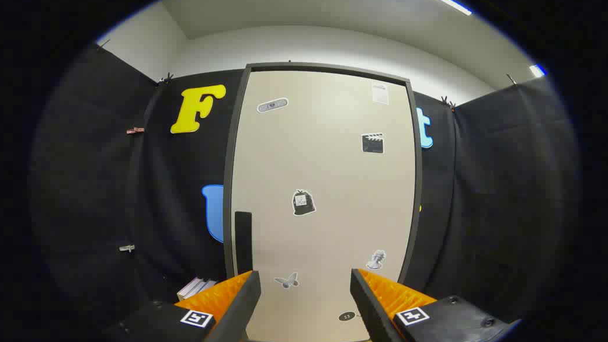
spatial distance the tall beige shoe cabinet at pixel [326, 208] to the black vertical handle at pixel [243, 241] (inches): 6.7
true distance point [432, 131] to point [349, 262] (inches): 38.7
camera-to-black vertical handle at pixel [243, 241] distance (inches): 12.6
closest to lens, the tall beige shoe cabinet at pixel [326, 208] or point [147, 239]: tall beige shoe cabinet at pixel [326, 208]
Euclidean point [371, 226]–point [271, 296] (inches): 10.3
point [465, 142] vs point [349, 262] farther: point [465, 142]
